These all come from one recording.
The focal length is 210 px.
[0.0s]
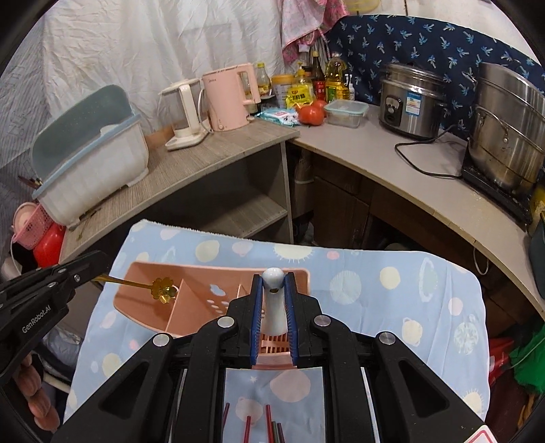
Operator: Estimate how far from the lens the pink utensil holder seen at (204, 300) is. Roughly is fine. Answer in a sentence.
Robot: In this image, the depth of the pink utensil holder seen at (204, 300) is roughly 22 cm.
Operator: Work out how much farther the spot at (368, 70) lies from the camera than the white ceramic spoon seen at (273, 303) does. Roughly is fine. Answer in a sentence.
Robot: With the white ceramic spoon seen at (273, 303) set to zero depth, the spot at (368, 70) sits at 65 cm.
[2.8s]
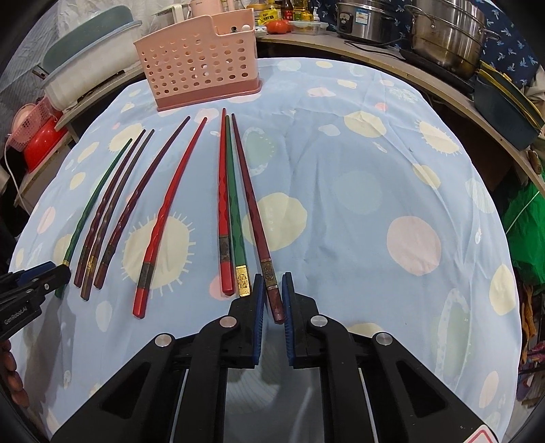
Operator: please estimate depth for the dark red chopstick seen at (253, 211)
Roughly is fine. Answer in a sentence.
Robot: Seen from the camera, the dark red chopstick seen at (253, 211) lies at a depth of 16 cm.
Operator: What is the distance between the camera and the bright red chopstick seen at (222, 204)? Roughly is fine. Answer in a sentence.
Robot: By my estimate, the bright red chopstick seen at (222, 204) is 16 cm from the camera.
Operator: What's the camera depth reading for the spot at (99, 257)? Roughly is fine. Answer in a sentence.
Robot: From the viewpoint of this photo, the spot at (99, 257) is 14 cm away.
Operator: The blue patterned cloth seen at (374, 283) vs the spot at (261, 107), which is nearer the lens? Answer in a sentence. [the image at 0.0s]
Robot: Looking at the blue patterned cloth seen at (374, 283) and the spot at (261, 107), the camera sits closer to the blue patterned cloth seen at (374, 283).
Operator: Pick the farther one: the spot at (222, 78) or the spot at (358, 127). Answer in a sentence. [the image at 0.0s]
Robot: Of the spot at (222, 78) and the spot at (358, 127), the one with the larger depth is the spot at (358, 127).
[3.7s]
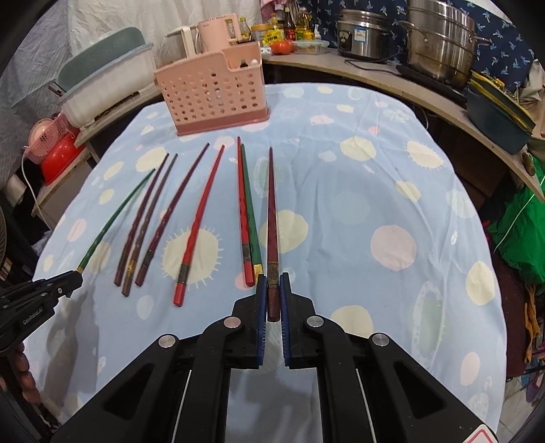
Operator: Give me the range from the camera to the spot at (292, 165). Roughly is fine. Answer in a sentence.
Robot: Looking through the camera, the spot at (292, 165) is about 25 cm away.
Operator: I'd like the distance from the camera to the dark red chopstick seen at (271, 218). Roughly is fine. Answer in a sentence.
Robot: The camera is separated from the dark red chopstick seen at (271, 218) by 20 cm.
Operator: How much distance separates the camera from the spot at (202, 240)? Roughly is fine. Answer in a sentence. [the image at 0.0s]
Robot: The estimated depth of the spot at (202, 240) from the camera is 38 cm.
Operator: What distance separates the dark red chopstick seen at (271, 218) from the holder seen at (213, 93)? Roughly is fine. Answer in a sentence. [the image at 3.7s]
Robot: The straight-line distance between the dark red chopstick seen at (271, 218) and the holder seen at (213, 93) is 26 cm.
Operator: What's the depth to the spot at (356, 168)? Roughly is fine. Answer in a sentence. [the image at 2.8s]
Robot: The camera depth at the spot at (356, 168) is 17 cm.
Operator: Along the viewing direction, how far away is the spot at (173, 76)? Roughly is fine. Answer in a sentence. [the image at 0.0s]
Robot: Relative to the camera, the spot at (173, 76) sits at a depth of 57 cm.
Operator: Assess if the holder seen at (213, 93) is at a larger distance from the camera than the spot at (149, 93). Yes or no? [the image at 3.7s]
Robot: No.
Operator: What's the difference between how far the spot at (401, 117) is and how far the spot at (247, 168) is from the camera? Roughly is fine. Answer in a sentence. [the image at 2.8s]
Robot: The camera's distance to the spot at (401, 117) is greater than its distance to the spot at (247, 168) by 4 cm.
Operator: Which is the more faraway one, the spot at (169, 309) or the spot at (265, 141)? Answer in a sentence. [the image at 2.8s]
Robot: Comparing how far the spot at (169, 309) and the spot at (265, 141) are from the camera, the farther is the spot at (265, 141).
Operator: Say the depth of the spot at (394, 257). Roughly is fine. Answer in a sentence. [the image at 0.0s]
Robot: The spot at (394, 257) sits 29 cm from the camera.
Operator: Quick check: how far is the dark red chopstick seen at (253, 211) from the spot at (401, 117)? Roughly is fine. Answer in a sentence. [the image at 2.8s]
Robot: Measured point to point, the dark red chopstick seen at (253, 211) and the spot at (401, 117) are 24 cm apart.
